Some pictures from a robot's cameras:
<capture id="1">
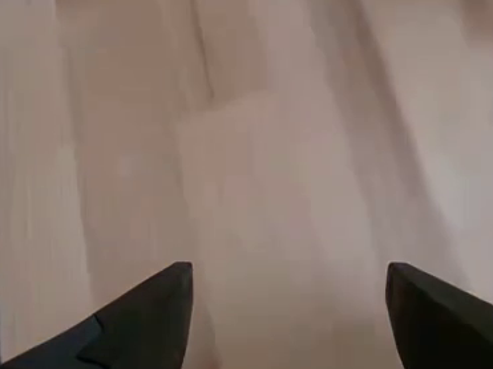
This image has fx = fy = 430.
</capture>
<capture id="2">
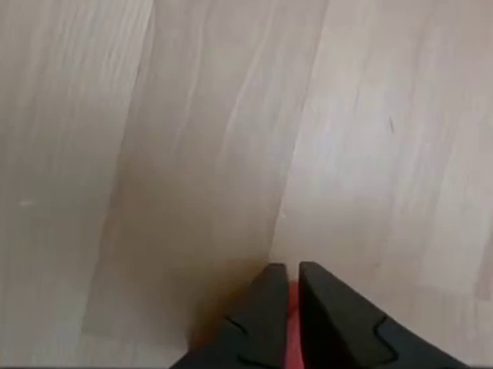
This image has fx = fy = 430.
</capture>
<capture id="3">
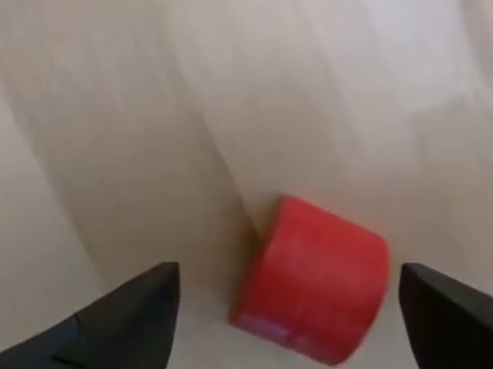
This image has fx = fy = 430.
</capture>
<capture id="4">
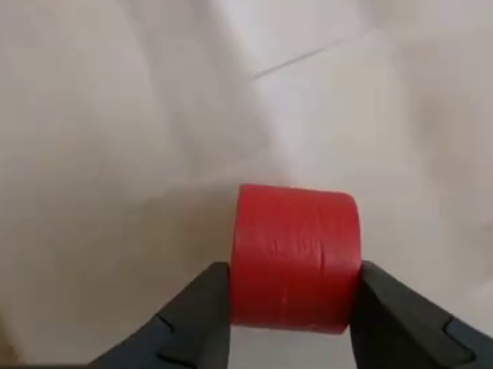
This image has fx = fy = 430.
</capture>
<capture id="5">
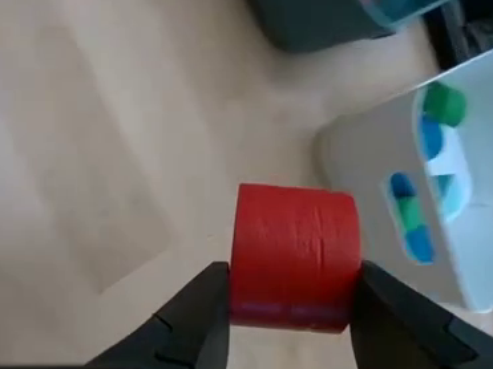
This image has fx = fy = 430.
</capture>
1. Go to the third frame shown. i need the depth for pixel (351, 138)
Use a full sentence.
Pixel (351, 138) lies at roughly 10.8 centimetres from the camera.
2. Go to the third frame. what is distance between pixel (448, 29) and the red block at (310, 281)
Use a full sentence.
Going straight from pixel (448, 29) to the red block at (310, 281) covers 6.8 centimetres.
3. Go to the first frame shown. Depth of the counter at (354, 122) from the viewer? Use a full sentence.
The distance between the lens and the counter at (354, 122) is 17.5 centimetres.
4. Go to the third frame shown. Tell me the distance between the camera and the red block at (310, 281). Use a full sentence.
The distance between the camera and the red block at (310, 281) comes out to 9.5 centimetres.
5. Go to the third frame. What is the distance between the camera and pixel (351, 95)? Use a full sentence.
The camera sees pixel (351, 95) at a depth of 10.6 centimetres.
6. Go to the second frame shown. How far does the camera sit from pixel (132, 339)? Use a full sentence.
Along the camera's viewing axis, pixel (132, 339) is 11.6 centimetres out.
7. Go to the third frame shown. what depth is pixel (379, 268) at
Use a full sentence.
Pixel (379, 268) sits 9.9 centimetres from the camera.
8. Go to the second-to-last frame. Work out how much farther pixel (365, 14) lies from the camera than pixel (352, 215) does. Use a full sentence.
With pixel (352, 215) set to zero depth, pixel (365, 14) sits at 3.2 centimetres.
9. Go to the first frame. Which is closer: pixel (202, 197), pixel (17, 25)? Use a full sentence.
Between pixel (202, 197) and pixel (17, 25), the one closer to the camera is pixel (202, 197).
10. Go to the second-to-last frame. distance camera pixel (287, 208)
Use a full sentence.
Seen from the camera, pixel (287, 208) lies at a depth of 10.2 centimetres.
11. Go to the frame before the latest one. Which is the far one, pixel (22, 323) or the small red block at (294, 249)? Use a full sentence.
Comparing the small red block at (294, 249) and pixel (22, 323), the more distant object is pixel (22, 323).
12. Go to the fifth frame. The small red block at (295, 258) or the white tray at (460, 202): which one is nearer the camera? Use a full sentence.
Between the white tray at (460, 202) and the small red block at (295, 258), the nearer to the camera turns out to be the small red block.
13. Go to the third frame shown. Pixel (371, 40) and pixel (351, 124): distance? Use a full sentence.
A straight line from pixel (371, 40) to pixel (351, 124) would be 2.0 centimetres long.
